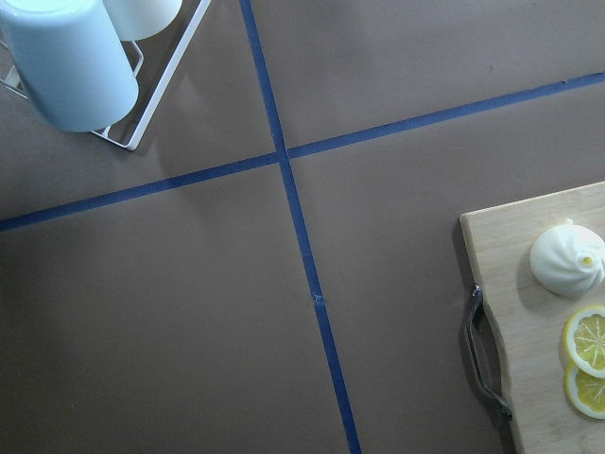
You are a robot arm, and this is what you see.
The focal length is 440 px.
Q1. From this vantage point, how far off is the spot at [296, 86]? A rough figure will do.
A1. Approximately 408 mm

Q2. what's the real distance the spot at [8, 132] to the spot at [73, 382]
A rough figure will do.
A2. Approximately 240 mm

Q3. From this vantage point, how far off is the spot at [197, 206]? A rough figure will do.
A3. Approximately 403 mm

Q4. how far is it the spot at [564, 375] to the spot at [464, 301]
A rough figure will do.
A4. Approximately 99 mm

Q5. what is distance of the spot at [564, 375] to the camera
A rough figure will do.
A5. Approximately 368 mm

Q6. Find the distance between the spot at [174, 72] and the spot at [197, 206]. A rough figure will do.
A6. Approximately 128 mm

